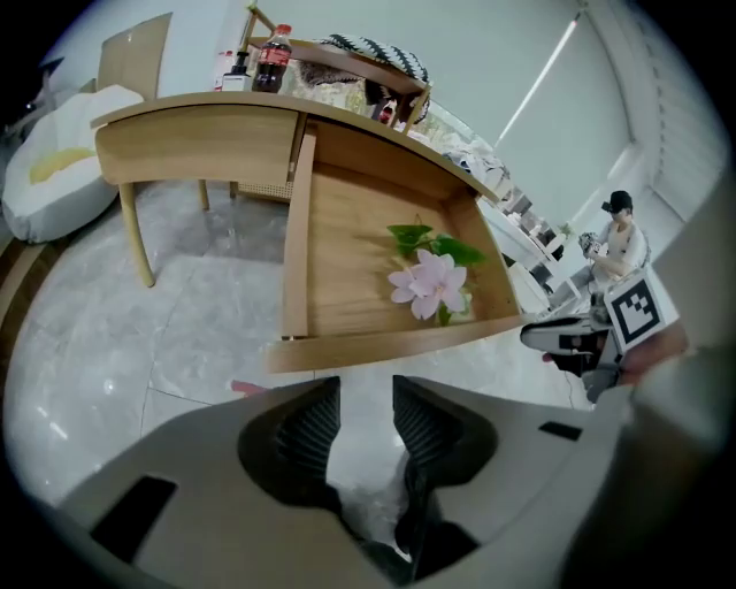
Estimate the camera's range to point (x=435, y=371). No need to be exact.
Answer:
53 cm
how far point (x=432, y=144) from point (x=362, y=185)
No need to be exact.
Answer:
139 cm
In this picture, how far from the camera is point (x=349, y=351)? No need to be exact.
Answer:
10 cm
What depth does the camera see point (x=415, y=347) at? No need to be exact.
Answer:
13 cm
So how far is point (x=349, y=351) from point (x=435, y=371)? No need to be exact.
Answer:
53 cm
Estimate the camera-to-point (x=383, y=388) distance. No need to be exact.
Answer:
43 cm
